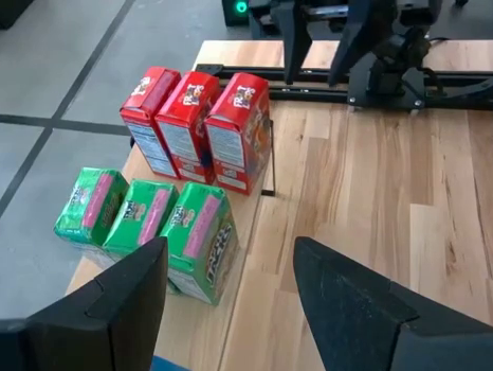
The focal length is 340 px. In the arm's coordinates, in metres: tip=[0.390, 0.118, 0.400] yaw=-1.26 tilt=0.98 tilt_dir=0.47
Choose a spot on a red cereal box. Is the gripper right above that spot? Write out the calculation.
Red cereal box: at (182, 115)
Spot straight below the gripper: below the picture
Gap right in the picture ≈ -0.062 m
Gap up in the picture ≈ 0.214 m
Picture right, in the arm's axes = (cos(yaw), sin(yaw)) = (cos(-1.26), sin(-1.26)) = (0.306, -0.952)
Picture up, in the arm's axes = (-sin(yaw), cos(yaw)) = (0.952, 0.306)
Move = gap right × picture right + gap up × picture up = -0.062 × (0.306, -0.952) + 0.214 × (0.952, 0.306) = (0.185, 0.125) m
New position = tip + move = (0.390, 0.118) + (0.185, 0.125) = (0.575, 0.243) m
Length of the move = √(0.185² + 0.125²) = 0.223 m
Lined up (within 0.02 m)? 0.223 ≥ 0.02, so no
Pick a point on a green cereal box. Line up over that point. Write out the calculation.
Green cereal box: at (83, 226)
Spot straight below the gripper: below the picture
Gap right in the picture ≈ -0.150 m
Gap up in the picture ≈ 0.101 m
Picture right, in the arm's axes = (cos(yaw), sin(yaw)) = (cos(-1.26), sin(-1.26)) = (0.306, -0.952)
Picture up, in the arm's axes = (-sin(yaw), cos(yaw)) = (0.952, 0.306)
Move = gap right × picture right + gap up × picture up = -0.150 × (0.306, -0.952) + 0.101 × (0.952, 0.306) = (0.050, 0.174) m
New position = tip + move = (0.390, 0.118) + (0.050, 0.174) = (0.440, 0.292) m
Length of the move = √(0.050² + 0.174²) = 0.181 m
Lined up already (within 0.02 m)? 0.181 ≥ 0.02, so no
